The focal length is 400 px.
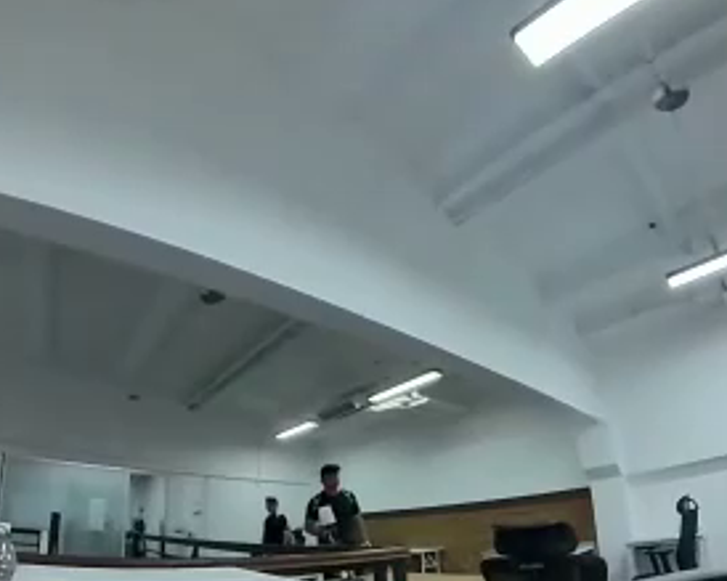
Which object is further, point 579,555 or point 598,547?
point 598,547

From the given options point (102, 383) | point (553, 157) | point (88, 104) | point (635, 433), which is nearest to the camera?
point (88, 104)

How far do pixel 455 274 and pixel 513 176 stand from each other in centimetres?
86.6

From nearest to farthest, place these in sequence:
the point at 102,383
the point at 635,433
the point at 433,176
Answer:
the point at 433,176 → the point at 635,433 → the point at 102,383

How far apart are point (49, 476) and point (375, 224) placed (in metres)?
5.40

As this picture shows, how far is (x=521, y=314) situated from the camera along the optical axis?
360.3cm

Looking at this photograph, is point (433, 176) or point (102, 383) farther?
point (102, 383)

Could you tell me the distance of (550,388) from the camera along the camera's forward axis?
3.41 meters

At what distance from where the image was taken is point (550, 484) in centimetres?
431.4

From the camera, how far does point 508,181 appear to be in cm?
306.4

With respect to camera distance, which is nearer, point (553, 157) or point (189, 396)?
point (553, 157)

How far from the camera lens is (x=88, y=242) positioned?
143.5 centimetres

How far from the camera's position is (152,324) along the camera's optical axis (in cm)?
428.2

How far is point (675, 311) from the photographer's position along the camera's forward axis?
4.08 meters

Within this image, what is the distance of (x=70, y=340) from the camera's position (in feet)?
13.96

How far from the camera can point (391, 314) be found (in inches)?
90.53

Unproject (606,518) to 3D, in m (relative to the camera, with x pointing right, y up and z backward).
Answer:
(2.808, -2.372, -3.662)

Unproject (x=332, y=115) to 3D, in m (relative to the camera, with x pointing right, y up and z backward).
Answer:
(-0.199, 1.253, -2.875)

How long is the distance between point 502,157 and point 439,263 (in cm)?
91.0

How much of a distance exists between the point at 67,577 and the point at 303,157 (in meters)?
2.42

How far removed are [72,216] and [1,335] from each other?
4.29 meters

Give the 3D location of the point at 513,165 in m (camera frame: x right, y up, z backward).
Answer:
(1.090, 0.941, -2.959)

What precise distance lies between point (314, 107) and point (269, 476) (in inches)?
182.48
